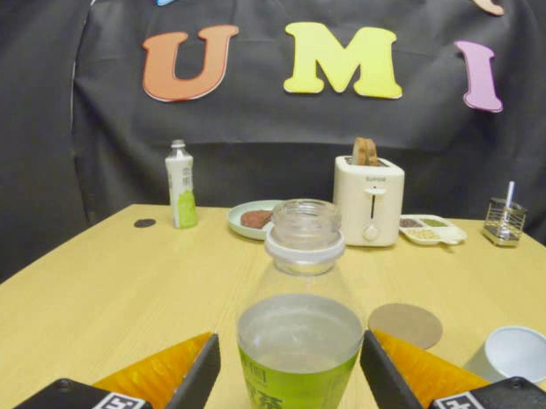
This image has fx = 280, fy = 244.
Q: If I flick the white-and-green bottle at <180, 186> sideways toward whichever left-or-right border of the image is farthest, does it go left or right?
A: right
Q: Is there more horizontal room between the cream toaster and the right edge of the photo than between it and the left edge?
A: no
Q: Which is horizontally closer to the image's right edge, the white-and-green bottle at <180, 186> or the cream toaster?
A: the cream toaster
Q: If the photo were mistakenly rotated 180 degrees and then flipped left-to-right, which side of centre would the round brown coaster at <405, 325> be on, left or right?
A: right
Q: If a hook dragged the round brown coaster at <405, 325> horizontally until it lined up with the picture's centre, would it move right or left?
A: left
